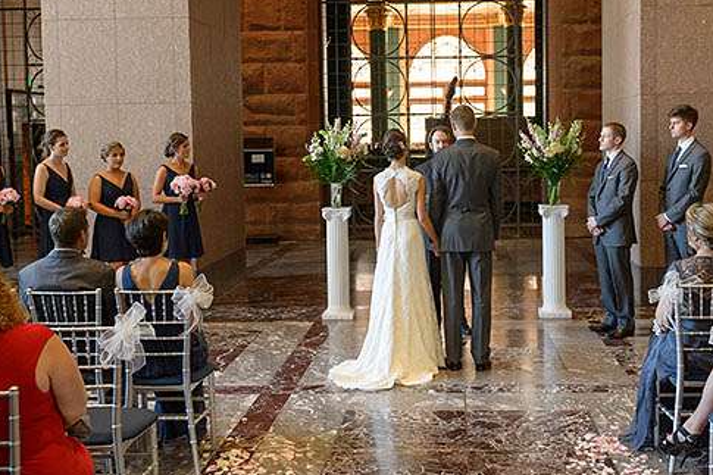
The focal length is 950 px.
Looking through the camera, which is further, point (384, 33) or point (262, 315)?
point (384, 33)

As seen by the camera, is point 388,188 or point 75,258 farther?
point 388,188

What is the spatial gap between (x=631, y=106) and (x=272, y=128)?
219 inches

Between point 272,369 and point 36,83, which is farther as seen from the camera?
point 36,83

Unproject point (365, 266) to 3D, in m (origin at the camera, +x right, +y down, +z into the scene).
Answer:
(0.10, 0.32, 10.52)

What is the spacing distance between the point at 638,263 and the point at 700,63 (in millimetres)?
1744

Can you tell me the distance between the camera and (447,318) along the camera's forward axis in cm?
607

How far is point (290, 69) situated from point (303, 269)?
3191 mm

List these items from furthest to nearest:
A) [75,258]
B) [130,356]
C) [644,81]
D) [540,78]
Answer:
1. [540,78]
2. [644,81]
3. [75,258]
4. [130,356]

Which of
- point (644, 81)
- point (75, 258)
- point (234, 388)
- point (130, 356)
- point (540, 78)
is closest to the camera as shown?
point (130, 356)

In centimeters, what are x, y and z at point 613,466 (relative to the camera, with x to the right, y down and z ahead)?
(116, 103, 424)

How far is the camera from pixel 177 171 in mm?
7778

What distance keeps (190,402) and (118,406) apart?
96 centimetres

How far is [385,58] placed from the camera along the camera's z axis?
12255 mm

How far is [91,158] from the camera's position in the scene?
8.47 metres

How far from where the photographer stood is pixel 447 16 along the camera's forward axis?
39.5 ft

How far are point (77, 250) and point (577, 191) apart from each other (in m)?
8.67

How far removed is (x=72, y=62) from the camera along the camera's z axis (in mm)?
8450

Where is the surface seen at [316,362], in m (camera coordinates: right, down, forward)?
(-0.26, 0.82, 6.28)

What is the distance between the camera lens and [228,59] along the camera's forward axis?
9440 millimetres

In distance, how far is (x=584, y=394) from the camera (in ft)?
17.6

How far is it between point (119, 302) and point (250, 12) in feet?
27.5

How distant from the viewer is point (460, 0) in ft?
39.5
